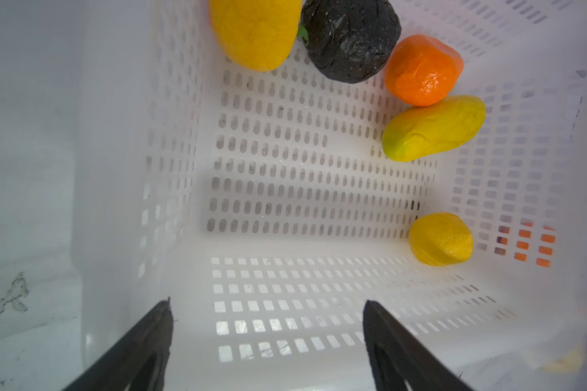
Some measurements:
How far ahead, along the approach direction, is the round yellow-orange fruit seen at column 254, row 15 from the gripper fingers in inches?
Answer:
About 4.2 in
How far ahead, along the approach direction, is the basket seen at column 247, row 209 from the gripper fingers in inches?
Answer:
About 4.3 in
Left or right of the gripper: the basket seen at column 247, row 209?
Answer:
Left
Determine the left-right offset of the round yellow-orange fruit seen at column 254, row 15 from the fingertips. Answer in inches.
Answer:
Left 0.3 in
